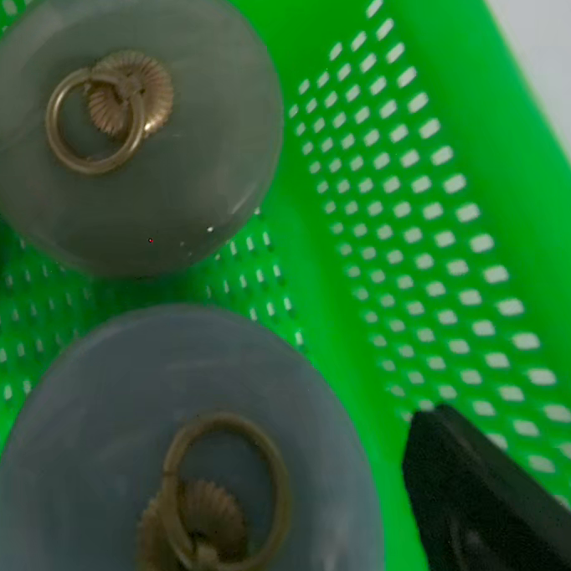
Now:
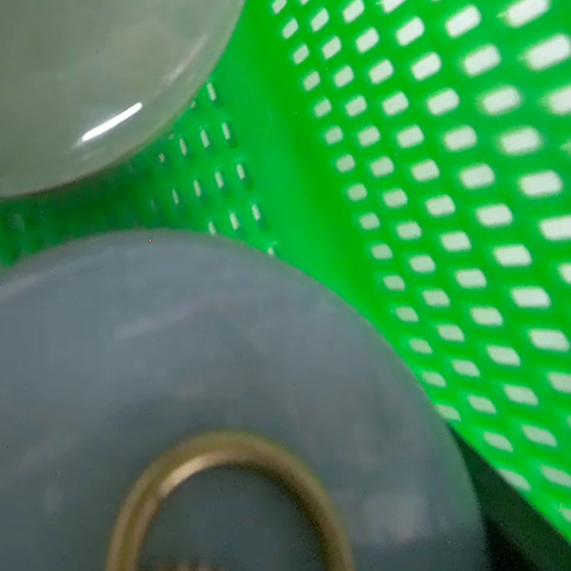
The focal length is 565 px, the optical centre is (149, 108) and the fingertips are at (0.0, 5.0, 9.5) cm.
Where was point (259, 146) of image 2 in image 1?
[290, 252]
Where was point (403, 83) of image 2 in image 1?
[389, 218]
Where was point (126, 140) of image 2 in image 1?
[202, 245]
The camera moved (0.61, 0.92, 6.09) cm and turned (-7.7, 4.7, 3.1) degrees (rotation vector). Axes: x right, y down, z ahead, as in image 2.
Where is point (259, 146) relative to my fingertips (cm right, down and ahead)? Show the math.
Same point in image 1: (290, 252)
Lens distortion: small, but non-square pixels can throw off triangulation
Depth by eye ~ 16.0 cm
Right of the camera = (x - centre x) * depth / focal length = (259 - 149) * 16.0 / 565 = 3.1 cm
Down from the camera = (y - centre y) * depth / focal length = (146 - 108) * 16.0 / 565 = 1.1 cm
From the fingertips = (right, down, depth) - fingertips = (3.1, 1.1, 16.0) - (0.0, 5.0, 9.5) = (3.1, -3.9, 6.5) cm
If I closed now, would that point be between the fingertips? no
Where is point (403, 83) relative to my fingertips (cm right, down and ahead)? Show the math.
Same point in image 1: (389, 218)
Lens distortion: small
Without the rotation = (389, 218) rotated by (7.7, -4.7, -3.1) degrees = (336, 127)
Disparity in x = 336 - 403 = -67 px
Pixels from centre = 336 - 149 = 187 px
Depth = (focal length * move right - pixels from centre * move ahead) / disparity = (565 * 0.61 - 187 * 6.09) / (-67) = (344.65 - 1138.83) / (-67) = -794.18 / (-67) = 11.9 cm
Right of the camera = (x - centre x) * depth / focal length = (403 - 149) * 11.9 / 565 = 5.3 cm
Down from the camera = (y - centre y) * depth / focal length = (83 - 108) * 11.9 / 565 = -0.5 cm
From the fingertips = (right, down, depth) - fingertips = (5.3, -0.5, 11.9) - (0.0, 5.0, 9.5) = (5.3, -5.5, 2.4) cm
If I closed now, would that point be between the fingertips? no
